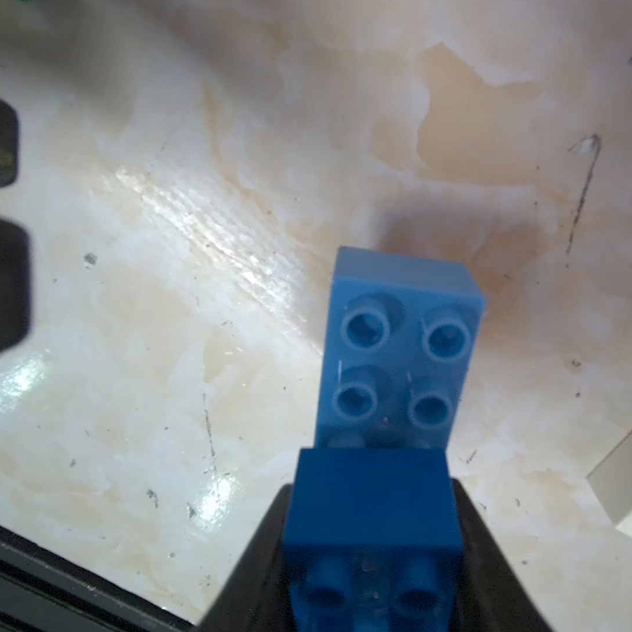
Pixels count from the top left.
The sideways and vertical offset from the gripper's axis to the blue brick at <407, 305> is 6 millimetres to the right and 49 millimetres up.
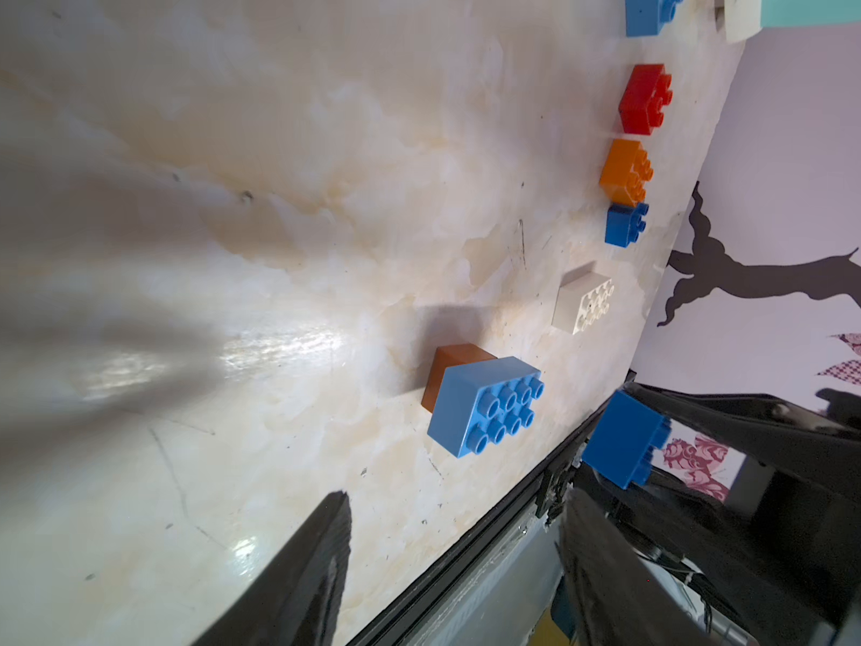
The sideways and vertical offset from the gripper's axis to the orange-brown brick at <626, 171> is 126 millimetres to the right and 54 millimetres up.
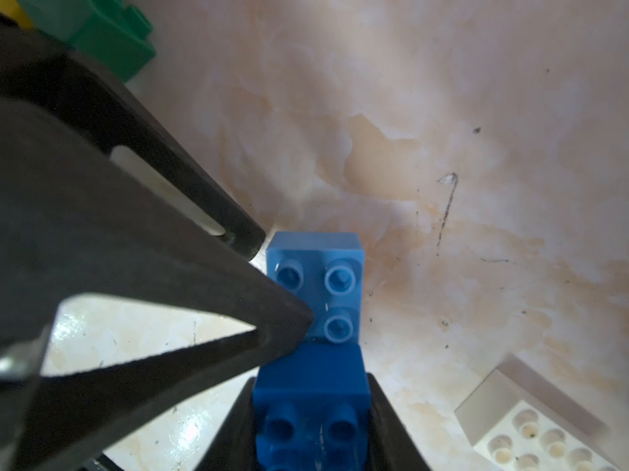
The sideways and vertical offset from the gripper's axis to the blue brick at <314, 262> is 0 millimetres to the left and 43 millimetres up.
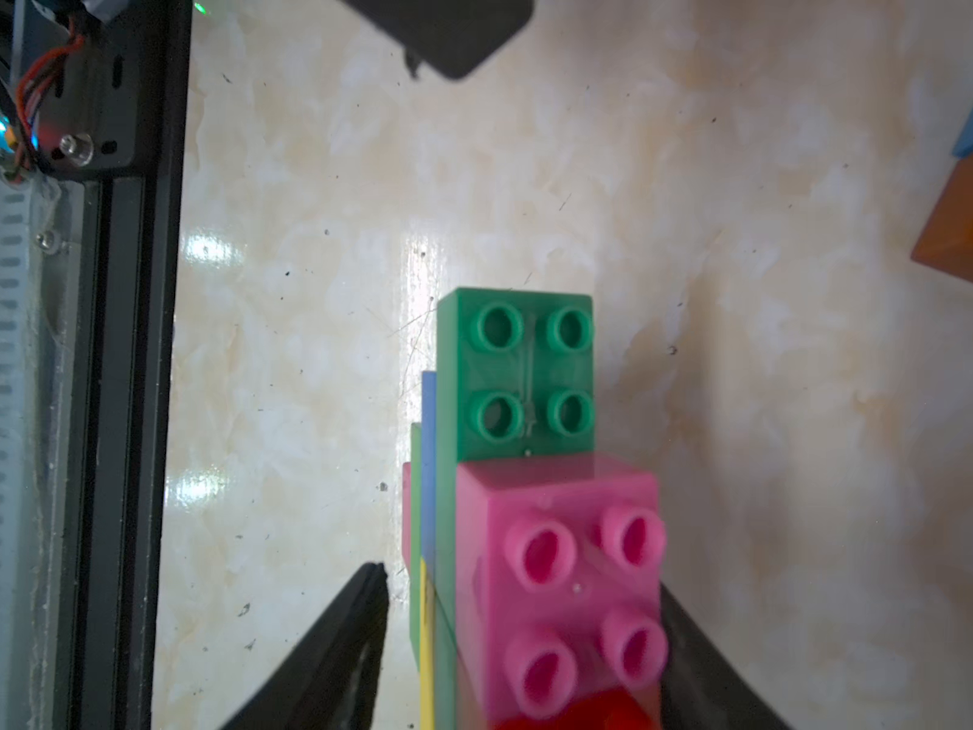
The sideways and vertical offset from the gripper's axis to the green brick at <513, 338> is 1 millimetre to the right and 55 millimetres up.
